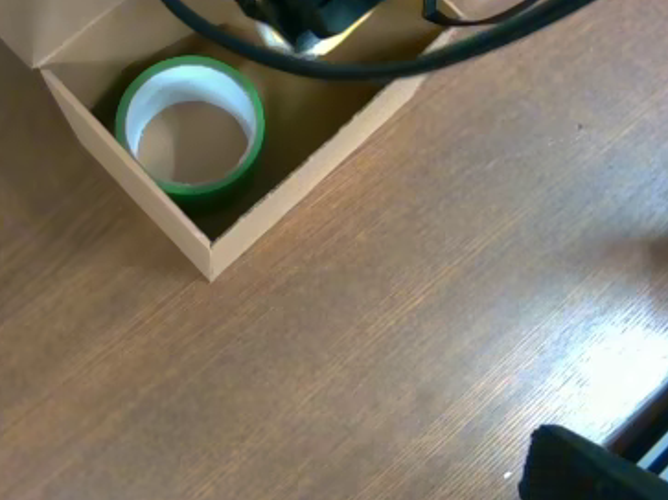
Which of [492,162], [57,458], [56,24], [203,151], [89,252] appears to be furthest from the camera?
[492,162]

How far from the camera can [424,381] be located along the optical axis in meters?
0.397

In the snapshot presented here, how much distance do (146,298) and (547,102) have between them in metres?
0.315

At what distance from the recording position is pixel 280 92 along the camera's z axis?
16.48 inches

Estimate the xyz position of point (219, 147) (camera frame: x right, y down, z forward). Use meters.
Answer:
(-0.079, -0.070, 0.403)

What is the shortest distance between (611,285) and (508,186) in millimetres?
95

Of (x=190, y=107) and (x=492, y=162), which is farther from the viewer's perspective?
(x=492, y=162)

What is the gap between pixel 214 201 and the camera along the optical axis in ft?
1.218

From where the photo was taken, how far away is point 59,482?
0.342 metres

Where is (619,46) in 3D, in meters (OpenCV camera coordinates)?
(0.207, -0.150, 0.474)

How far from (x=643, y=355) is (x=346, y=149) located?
9.38 inches

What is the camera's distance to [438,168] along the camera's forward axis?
42.9cm

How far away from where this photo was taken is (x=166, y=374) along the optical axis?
36.7cm

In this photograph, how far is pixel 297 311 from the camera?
391mm

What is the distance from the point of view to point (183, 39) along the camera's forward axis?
387 millimetres

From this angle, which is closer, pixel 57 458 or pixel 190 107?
pixel 57 458

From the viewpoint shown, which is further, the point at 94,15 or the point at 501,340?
the point at 501,340

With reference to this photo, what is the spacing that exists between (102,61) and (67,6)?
0.127 feet

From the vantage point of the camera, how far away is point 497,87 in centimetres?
45.0

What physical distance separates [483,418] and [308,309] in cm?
13.0

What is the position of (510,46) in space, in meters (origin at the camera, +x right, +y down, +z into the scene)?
(0.127, -0.149, 0.459)

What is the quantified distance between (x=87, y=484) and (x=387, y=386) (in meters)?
0.196

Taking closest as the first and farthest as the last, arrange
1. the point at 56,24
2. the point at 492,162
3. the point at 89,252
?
1. the point at 56,24
2. the point at 89,252
3. the point at 492,162
